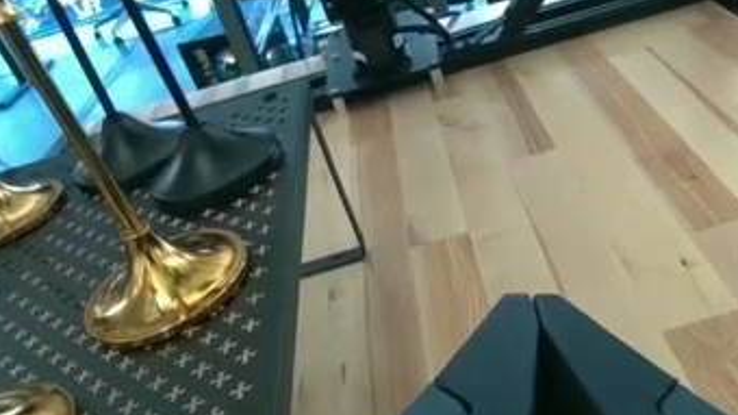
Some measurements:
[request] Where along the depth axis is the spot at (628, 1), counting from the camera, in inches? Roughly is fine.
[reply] 30
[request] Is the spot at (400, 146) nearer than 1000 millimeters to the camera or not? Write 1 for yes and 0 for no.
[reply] 1
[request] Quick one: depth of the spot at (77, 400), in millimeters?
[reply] 256
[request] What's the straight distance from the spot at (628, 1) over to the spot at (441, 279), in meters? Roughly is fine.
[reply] 0.47
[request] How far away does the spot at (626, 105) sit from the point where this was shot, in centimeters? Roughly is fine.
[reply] 60
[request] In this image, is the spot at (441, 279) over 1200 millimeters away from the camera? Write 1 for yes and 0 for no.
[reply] 0
